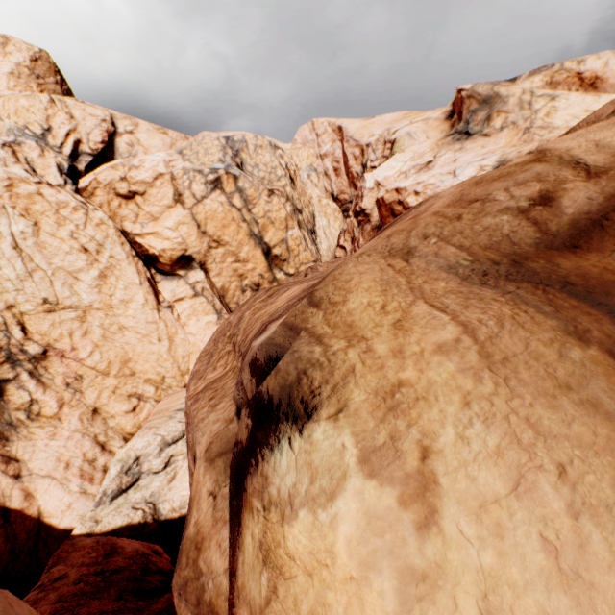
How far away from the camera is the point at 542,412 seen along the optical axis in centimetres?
177

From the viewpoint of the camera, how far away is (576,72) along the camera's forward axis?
2667 cm

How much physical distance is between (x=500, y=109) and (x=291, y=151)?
27.8 meters

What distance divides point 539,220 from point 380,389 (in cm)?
308

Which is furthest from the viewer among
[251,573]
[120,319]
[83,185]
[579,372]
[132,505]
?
[83,185]

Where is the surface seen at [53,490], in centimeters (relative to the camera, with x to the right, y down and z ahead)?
(-1201, 865, 1453)

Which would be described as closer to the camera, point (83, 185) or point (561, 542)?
point (561, 542)

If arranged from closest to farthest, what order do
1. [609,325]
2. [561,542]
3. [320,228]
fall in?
[561,542]
[609,325]
[320,228]

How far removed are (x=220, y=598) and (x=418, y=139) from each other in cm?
4052

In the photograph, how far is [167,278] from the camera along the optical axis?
26.4m

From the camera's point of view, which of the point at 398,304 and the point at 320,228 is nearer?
the point at 398,304

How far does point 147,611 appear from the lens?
33.7 feet

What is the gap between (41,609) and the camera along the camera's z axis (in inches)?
381

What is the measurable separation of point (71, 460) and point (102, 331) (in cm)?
801

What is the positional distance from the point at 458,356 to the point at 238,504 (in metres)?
1.94

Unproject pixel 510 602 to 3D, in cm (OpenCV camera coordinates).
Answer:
(84, 122, 127)

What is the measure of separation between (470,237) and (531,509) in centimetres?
332

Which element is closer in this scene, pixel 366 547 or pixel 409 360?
pixel 366 547

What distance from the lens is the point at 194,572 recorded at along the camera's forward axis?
4.27m

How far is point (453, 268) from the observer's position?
3.51 m

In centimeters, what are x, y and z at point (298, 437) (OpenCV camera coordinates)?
(-6, 83, 196)

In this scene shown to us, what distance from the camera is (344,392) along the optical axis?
6.90ft

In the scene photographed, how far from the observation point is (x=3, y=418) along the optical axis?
15906mm
